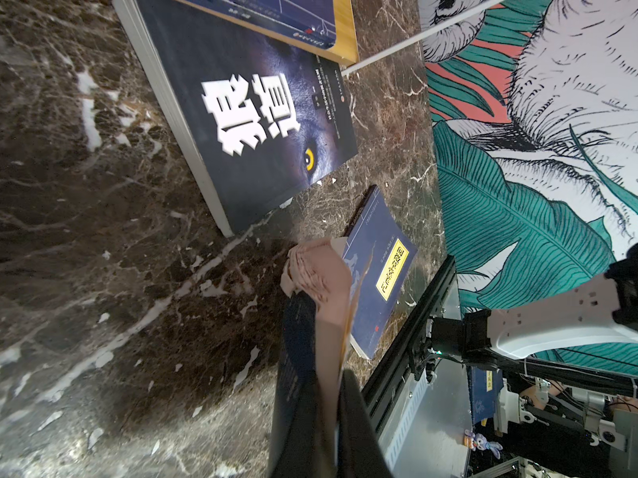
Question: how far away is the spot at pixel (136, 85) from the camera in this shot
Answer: 6.5 in or so.

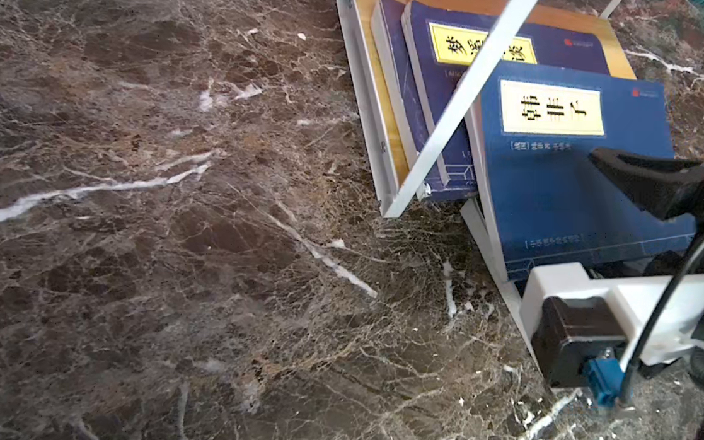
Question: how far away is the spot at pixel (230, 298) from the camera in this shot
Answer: 10.4 in or so.

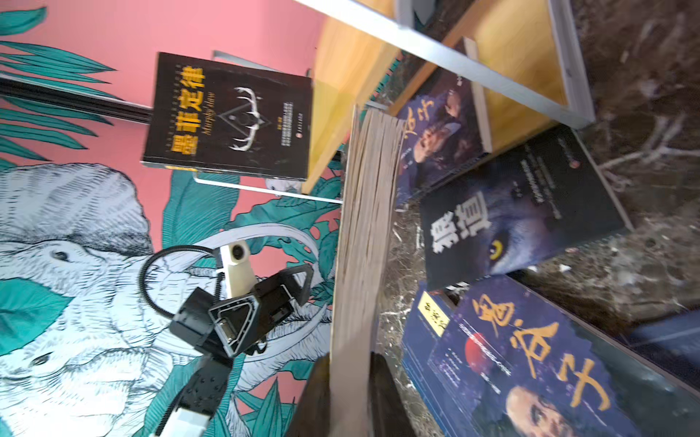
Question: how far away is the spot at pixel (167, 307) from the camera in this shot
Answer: 26.8 in or so.

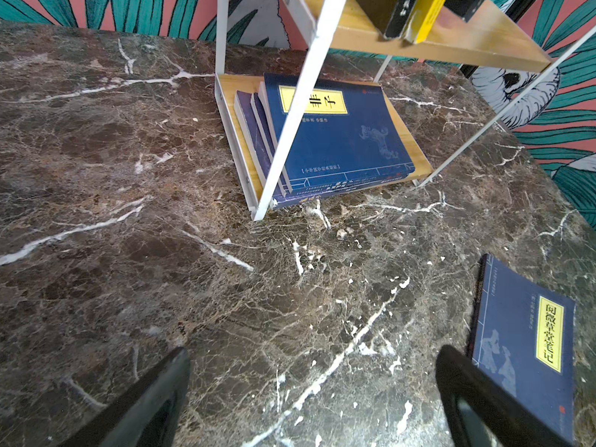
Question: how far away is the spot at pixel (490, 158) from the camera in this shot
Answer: 20.8 in or so.

